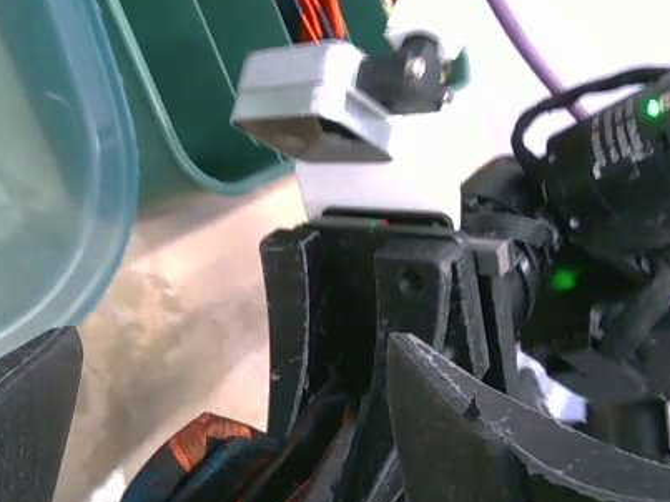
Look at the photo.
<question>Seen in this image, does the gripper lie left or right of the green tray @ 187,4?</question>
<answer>right</answer>
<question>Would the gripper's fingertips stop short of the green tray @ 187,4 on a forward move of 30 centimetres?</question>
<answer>no</answer>
